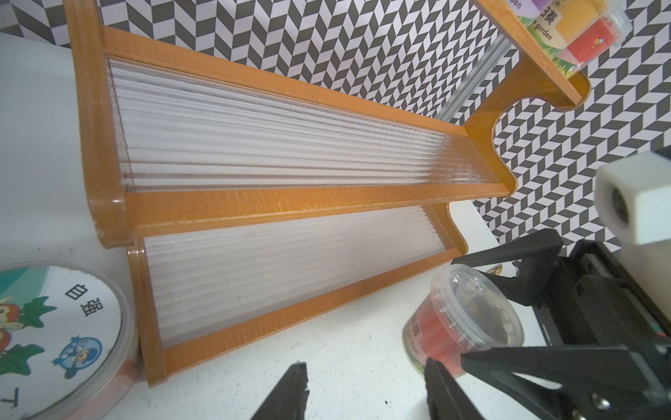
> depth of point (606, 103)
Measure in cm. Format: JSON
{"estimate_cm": 48}
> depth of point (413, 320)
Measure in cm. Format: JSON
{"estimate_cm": 18}
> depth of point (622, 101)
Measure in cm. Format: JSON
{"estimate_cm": 46}
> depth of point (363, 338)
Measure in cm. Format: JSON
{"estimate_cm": 31}
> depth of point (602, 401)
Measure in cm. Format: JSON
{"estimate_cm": 11}
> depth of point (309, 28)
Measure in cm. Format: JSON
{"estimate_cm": 46}
